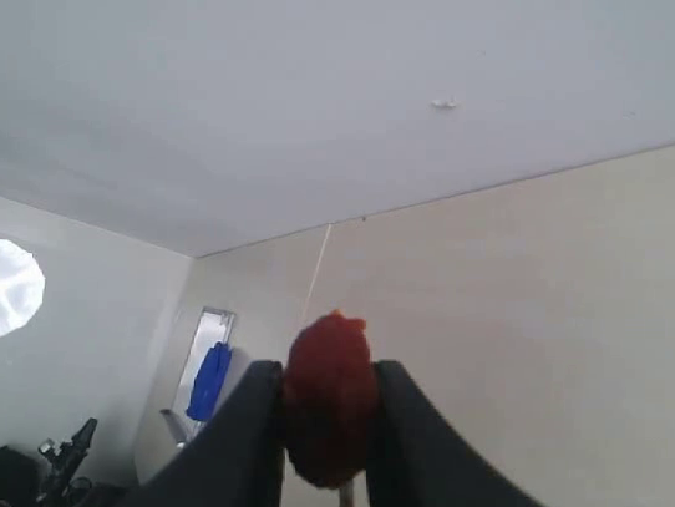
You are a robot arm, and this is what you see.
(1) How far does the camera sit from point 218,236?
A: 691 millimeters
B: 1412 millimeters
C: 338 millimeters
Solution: B
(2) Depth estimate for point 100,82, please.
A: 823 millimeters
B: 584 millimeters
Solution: B
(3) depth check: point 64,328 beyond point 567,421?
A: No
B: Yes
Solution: B
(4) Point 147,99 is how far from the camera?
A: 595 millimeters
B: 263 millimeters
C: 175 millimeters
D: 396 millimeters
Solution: A
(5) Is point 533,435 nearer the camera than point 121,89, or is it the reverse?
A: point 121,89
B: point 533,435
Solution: B
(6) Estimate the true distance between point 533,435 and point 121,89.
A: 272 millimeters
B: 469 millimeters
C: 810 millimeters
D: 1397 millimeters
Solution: B
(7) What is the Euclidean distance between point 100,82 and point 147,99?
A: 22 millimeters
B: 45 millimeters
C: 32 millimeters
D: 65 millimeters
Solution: B
